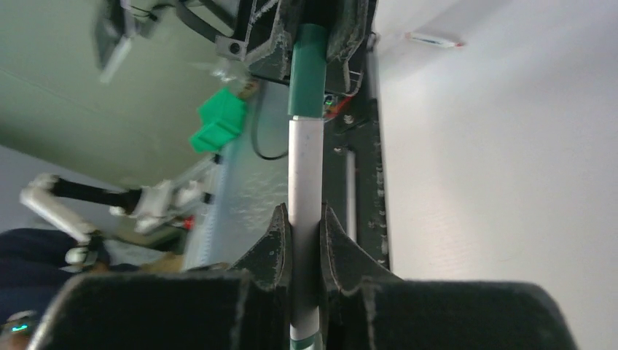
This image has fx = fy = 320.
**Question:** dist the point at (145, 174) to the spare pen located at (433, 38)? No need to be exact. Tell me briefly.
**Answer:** ~2126 millimetres

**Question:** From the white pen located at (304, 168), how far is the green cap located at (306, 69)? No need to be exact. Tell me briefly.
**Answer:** Approximately 32 millimetres.

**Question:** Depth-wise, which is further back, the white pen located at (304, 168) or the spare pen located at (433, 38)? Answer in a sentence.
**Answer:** The spare pen, it's more distant.

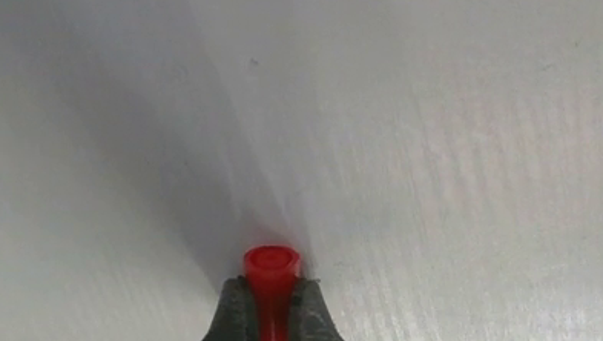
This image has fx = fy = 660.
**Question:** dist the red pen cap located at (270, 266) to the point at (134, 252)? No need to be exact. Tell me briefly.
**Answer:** ~30 millimetres

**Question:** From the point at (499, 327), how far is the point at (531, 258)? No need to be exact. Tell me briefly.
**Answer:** Approximately 20 millimetres.

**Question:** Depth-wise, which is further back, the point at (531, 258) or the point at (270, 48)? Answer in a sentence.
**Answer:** The point at (531, 258), it's more distant.

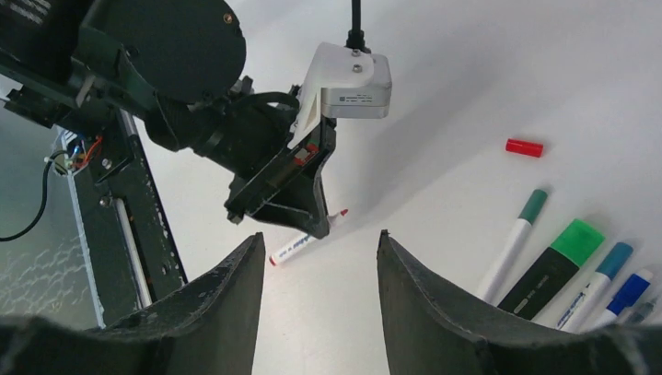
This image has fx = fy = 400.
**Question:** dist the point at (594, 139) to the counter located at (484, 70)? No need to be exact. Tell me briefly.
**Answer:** ~121 millimetres

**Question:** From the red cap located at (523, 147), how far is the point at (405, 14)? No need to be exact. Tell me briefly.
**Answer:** Approximately 214 millimetres.

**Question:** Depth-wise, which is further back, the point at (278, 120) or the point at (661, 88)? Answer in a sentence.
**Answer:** The point at (661, 88), it's more distant.

